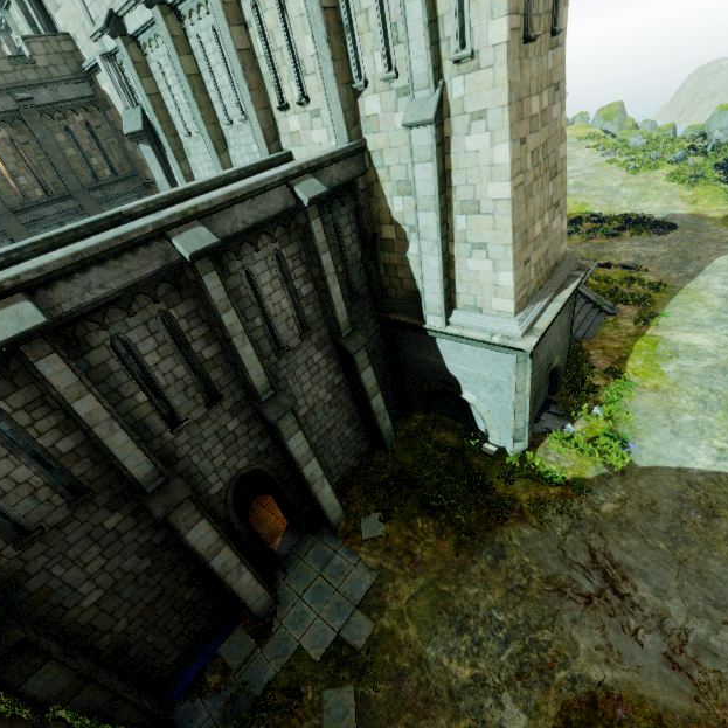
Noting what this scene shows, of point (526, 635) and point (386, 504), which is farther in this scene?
point (386, 504)

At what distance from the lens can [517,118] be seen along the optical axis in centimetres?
825

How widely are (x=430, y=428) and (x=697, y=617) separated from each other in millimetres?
8248

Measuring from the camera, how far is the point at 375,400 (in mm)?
12841

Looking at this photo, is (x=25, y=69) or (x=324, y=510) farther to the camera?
(x=25, y=69)

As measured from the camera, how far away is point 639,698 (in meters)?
8.04

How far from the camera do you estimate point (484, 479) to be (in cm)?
1232

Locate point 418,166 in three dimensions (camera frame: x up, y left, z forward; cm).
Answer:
(491, -136, 929)

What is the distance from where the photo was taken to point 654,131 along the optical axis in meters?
38.9

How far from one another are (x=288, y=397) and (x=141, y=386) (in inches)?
137

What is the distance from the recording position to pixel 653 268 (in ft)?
70.3

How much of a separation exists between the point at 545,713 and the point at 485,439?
7.38 m

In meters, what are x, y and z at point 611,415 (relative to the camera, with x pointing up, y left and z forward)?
(-1.87, -9.00, 13.67)

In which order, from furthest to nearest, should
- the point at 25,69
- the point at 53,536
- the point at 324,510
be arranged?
the point at 25,69, the point at 324,510, the point at 53,536

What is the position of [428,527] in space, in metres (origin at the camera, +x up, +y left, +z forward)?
(-5.10, -2.00, 11.69)

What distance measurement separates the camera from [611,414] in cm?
1354

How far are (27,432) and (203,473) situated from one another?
3.77 meters

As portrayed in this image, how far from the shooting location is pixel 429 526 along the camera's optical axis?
38.4 feet

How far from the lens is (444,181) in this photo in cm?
949

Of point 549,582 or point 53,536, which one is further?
point 549,582

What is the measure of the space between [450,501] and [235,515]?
6.53m

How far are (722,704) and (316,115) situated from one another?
1714 centimetres

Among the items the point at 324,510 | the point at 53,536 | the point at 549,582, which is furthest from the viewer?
the point at 324,510
